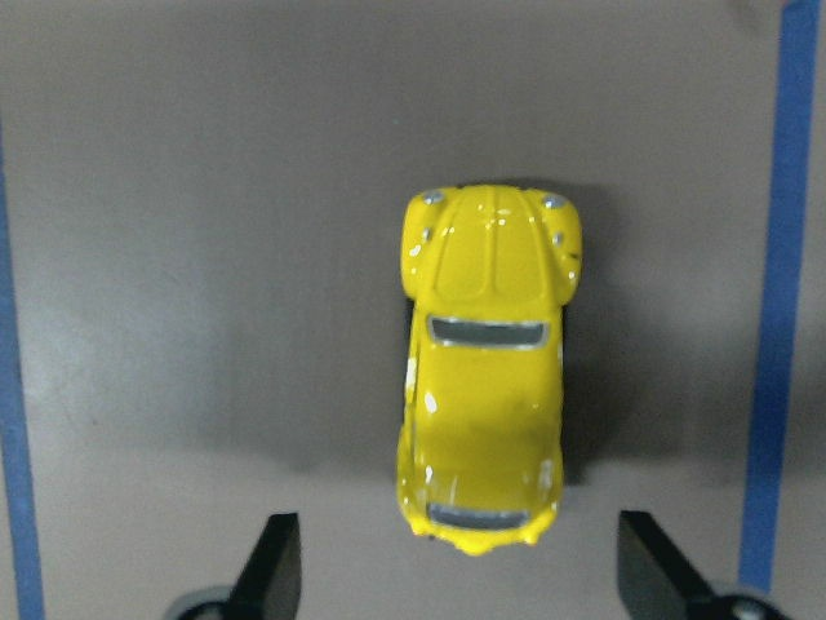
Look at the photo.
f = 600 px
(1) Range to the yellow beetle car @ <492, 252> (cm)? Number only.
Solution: 15.3
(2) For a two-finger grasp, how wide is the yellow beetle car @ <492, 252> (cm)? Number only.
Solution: 4.1
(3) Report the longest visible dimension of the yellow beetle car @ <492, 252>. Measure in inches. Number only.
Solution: 3.8
